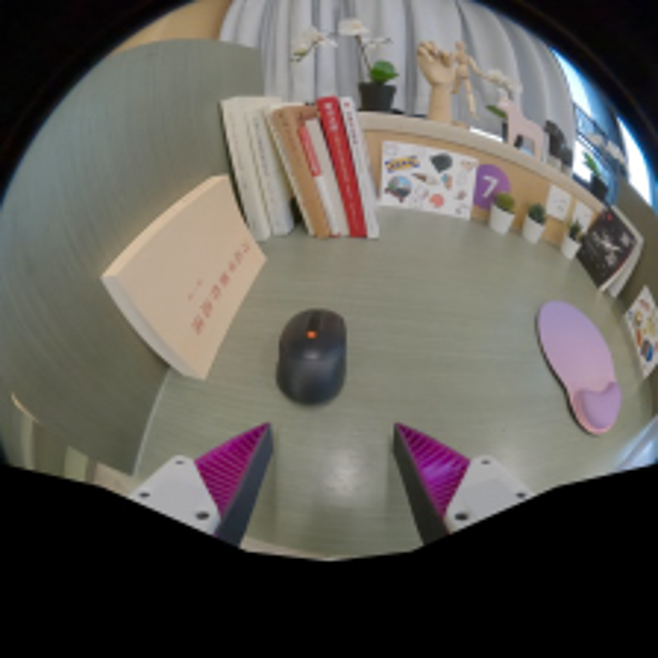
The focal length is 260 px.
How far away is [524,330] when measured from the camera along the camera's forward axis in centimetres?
28.1

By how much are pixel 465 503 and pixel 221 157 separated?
1.444ft

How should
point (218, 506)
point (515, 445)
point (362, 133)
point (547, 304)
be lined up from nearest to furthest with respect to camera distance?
point (218, 506), point (515, 445), point (547, 304), point (362, 133)

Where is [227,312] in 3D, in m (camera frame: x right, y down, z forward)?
(-0.126, -0.019, 0.301)

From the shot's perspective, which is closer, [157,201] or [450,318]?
[157,201]

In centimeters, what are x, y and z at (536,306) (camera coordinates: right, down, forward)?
(33.0, -3.4, 30.8)

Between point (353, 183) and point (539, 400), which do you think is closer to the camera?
point (539, 400)

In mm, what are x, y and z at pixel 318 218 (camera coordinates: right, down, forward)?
(-17, -177, 392)

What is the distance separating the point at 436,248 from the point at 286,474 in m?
0.40

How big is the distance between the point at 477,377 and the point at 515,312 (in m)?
0.15

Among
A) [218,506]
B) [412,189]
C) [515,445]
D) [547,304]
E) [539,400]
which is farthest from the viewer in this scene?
[412,189]

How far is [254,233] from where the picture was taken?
416 mm

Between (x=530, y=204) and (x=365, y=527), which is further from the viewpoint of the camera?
(x=530, y=204)

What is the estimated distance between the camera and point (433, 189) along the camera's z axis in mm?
461

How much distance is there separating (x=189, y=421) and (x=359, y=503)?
0.601 ft

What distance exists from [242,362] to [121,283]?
0.15 metres

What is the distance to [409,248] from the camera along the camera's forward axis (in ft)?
1.31

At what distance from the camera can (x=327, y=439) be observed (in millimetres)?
214

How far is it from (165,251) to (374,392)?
245mm

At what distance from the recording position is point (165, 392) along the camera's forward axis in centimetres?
24.5

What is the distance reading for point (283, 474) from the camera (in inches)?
7.64

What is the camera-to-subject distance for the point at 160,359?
0.811 feet

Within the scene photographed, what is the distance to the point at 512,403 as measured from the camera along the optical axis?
217 mm
